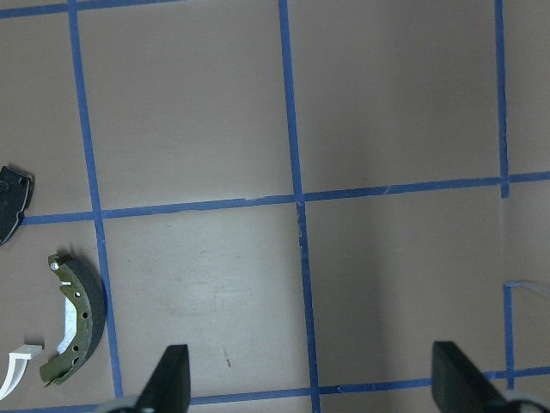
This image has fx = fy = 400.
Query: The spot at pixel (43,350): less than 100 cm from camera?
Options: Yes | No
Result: Yes
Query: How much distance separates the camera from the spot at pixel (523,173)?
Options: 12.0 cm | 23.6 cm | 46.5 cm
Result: 46.5 cm
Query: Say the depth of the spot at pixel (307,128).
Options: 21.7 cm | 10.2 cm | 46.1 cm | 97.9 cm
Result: 46.1 cm
